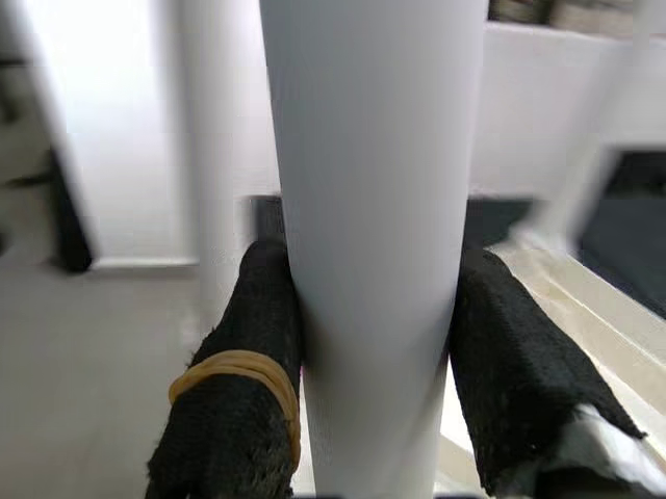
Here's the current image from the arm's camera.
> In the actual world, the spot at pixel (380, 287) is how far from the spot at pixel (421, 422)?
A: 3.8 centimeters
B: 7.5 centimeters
A
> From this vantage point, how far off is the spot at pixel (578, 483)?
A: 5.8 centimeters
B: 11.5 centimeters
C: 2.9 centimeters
A
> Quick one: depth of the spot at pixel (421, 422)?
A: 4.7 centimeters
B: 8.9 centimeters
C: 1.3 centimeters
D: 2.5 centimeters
B
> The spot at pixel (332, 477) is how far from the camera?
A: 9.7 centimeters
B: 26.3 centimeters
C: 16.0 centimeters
A
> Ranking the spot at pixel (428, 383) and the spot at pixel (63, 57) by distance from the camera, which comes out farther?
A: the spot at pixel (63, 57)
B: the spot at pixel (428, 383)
A
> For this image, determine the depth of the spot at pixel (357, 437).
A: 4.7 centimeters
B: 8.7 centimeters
B
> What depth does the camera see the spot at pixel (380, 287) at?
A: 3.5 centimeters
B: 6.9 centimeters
B
